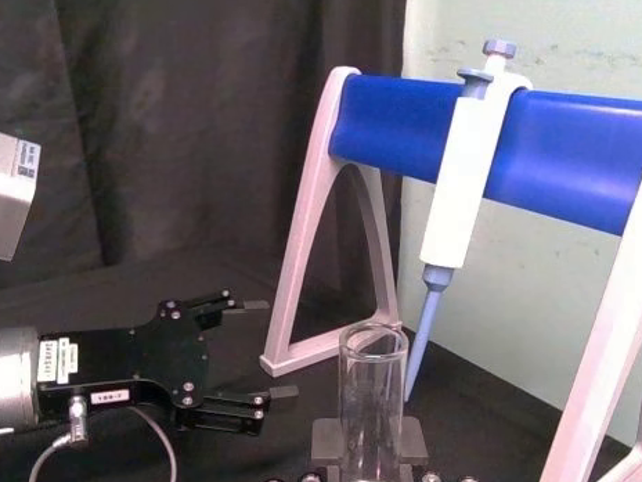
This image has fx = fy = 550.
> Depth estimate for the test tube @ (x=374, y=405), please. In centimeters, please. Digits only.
13.9
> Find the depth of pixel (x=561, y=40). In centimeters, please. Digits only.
69.0
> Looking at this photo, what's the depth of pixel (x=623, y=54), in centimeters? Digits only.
63.6
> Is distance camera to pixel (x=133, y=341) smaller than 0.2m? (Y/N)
N.
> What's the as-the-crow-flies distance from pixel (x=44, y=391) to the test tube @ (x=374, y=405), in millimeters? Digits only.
233
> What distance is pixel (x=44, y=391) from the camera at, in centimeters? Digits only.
29.7
